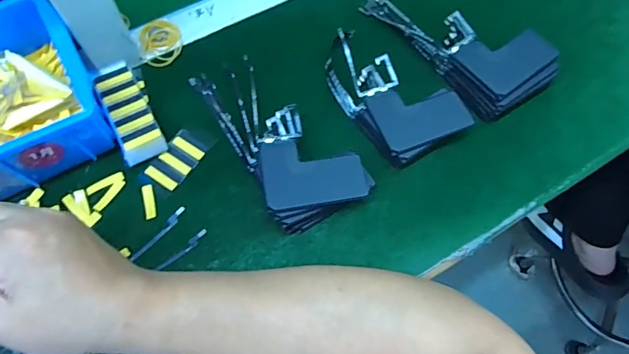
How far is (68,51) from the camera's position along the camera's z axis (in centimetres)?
32.3

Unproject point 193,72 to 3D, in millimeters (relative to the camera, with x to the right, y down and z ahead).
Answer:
(-112, -96, 398)

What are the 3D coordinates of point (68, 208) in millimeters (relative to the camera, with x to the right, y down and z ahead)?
(-193, 25, 337)

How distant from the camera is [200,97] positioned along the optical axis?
1.265 feet

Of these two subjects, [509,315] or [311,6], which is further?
[509,315]

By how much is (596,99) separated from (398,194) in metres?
0.218

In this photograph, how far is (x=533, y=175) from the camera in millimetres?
367

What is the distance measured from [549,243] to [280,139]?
862 mm

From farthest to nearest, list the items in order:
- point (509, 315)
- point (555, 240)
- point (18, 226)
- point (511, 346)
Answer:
point (509, 315)
point (555, 240)
point (511, 346)
point (18, 226)

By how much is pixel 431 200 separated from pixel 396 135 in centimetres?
6.0

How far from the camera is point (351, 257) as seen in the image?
335 mm

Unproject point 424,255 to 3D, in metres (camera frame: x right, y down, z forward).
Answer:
(0.085, 0.061, 0.335)

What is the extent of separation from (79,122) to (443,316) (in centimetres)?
27.6

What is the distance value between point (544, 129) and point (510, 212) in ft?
0.310

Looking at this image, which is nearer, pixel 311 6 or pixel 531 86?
pixel 531 86

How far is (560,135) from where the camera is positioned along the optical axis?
385mm

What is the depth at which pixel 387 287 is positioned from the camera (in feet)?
0.858

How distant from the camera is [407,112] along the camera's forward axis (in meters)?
0.360

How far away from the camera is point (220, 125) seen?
37.3cm

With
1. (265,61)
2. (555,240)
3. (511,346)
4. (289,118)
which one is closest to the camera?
(511,346)

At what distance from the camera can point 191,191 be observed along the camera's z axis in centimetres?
35.0

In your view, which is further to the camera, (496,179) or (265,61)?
(265,61)

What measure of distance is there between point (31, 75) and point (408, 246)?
0.339 meters
